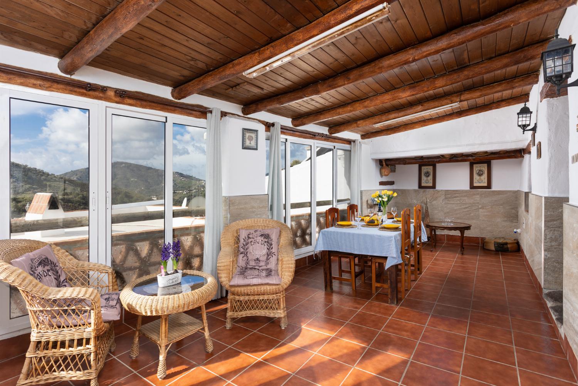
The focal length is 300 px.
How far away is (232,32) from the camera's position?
2371 mm

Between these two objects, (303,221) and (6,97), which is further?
(303,221)

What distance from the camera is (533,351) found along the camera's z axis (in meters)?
2.51

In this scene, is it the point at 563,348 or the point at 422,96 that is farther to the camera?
the point at 422,96

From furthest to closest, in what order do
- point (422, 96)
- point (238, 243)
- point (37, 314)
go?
point (422, 96)
point (238, 243)
point (37, 314)

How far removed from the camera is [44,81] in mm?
2576

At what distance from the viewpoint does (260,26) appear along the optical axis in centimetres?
232

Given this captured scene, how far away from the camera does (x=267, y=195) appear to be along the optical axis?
4.45 metres

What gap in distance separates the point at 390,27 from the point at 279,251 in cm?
240

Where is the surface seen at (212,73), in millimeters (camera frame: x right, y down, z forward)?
(-748, -1171, 2975)

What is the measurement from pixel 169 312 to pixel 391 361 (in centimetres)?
175

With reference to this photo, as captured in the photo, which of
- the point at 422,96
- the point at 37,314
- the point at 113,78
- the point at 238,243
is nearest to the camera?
the point at 37,314

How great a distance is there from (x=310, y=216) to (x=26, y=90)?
4.23 meters

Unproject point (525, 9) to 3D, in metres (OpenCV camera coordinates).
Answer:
(1.79, -1.39, 2.30)

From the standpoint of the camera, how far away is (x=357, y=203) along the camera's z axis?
641 centimetres

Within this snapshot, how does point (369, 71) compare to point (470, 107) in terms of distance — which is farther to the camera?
point (470, 107)

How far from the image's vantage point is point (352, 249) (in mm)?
3766

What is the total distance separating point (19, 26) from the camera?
2143 millimetres

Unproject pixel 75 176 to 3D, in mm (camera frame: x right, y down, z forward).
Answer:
(-1975, -153, 2818)

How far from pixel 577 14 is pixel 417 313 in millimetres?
2887

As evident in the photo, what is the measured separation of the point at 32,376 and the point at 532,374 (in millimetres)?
3521

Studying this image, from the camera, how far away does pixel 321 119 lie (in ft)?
15.5

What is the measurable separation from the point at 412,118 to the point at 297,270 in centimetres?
362
